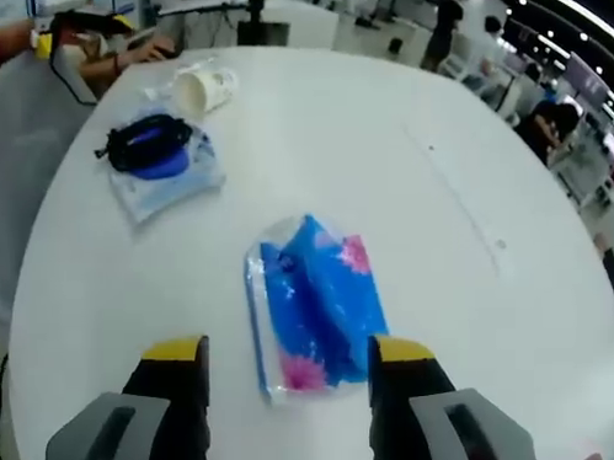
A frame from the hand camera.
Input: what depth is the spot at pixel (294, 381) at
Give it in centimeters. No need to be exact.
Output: 16 cm
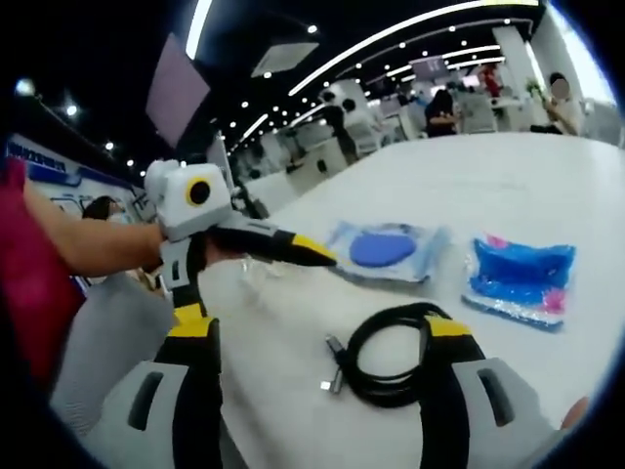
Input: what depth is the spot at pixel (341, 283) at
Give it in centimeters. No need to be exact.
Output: 28 cm
